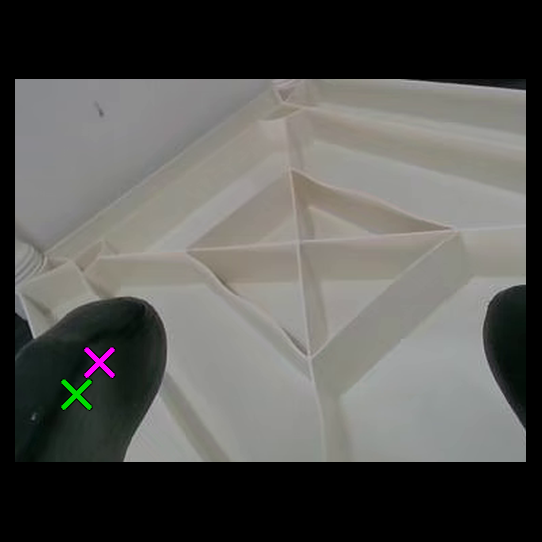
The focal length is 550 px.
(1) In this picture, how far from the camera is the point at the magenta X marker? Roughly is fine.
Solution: Around 76 mm
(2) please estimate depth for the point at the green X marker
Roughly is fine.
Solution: Around 69 mm
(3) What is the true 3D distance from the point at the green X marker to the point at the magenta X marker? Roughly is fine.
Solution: Around 8 mm
